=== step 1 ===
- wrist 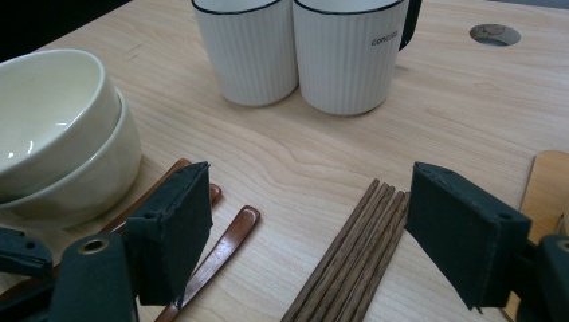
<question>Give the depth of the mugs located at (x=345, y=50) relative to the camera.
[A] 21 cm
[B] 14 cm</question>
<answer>A</answer>
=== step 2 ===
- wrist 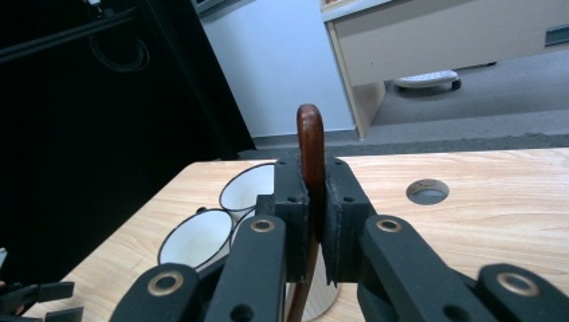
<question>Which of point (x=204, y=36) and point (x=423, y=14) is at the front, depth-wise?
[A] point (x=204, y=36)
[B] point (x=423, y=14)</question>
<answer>B</answer>
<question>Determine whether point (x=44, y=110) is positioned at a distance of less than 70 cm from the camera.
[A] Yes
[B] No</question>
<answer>B</answer>
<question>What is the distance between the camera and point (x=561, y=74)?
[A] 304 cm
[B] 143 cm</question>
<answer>B</answer>
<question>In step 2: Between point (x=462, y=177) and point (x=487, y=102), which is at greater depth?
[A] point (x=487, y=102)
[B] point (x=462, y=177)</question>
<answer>A</answer>
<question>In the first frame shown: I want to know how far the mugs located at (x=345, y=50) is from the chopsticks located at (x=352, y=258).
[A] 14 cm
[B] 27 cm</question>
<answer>A</answer>
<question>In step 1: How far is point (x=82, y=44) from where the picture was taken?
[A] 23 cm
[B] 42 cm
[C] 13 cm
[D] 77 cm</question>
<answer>B</answer>
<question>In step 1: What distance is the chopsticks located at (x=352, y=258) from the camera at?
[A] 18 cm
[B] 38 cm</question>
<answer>A</answer>
